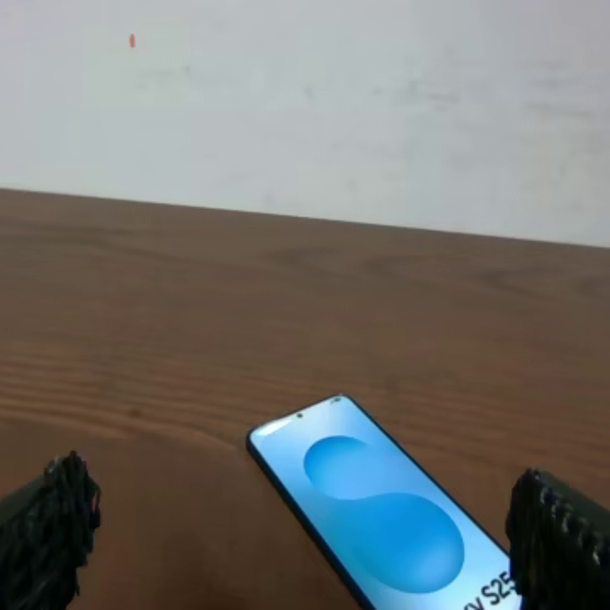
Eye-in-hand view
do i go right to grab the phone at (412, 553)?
yes
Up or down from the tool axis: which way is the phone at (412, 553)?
down
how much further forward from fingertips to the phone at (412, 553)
11.3 centimetres
